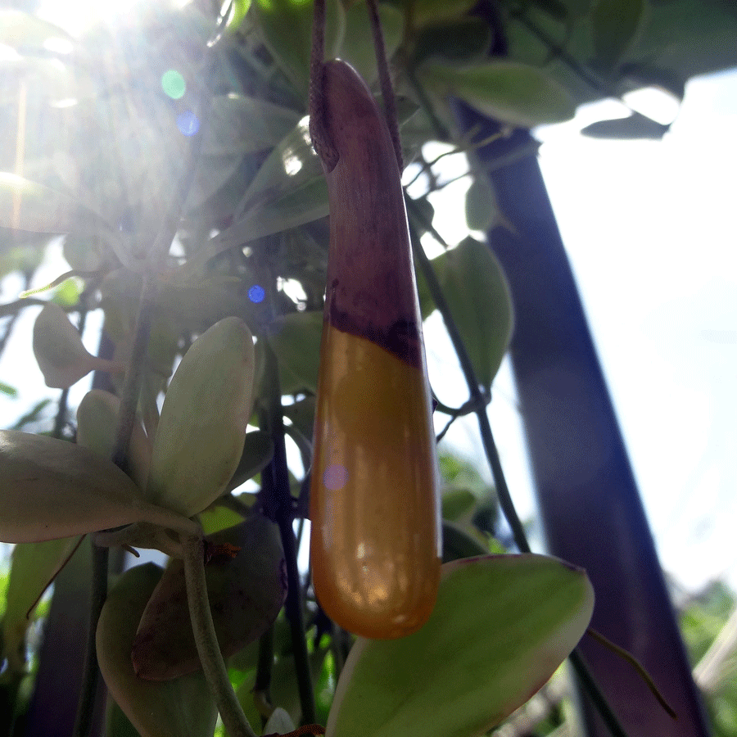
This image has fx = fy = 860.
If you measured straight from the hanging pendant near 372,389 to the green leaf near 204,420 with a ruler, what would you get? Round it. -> Roughly 3 centimetres.
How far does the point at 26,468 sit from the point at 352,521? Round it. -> approx 4 centimetres
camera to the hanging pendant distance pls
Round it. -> It's about 10 centimetres away.
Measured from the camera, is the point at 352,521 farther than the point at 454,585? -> no
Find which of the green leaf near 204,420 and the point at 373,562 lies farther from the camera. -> The green leaf near 204,420 lies farther out.
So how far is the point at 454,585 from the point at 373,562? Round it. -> They're about 3 centimetres apart.
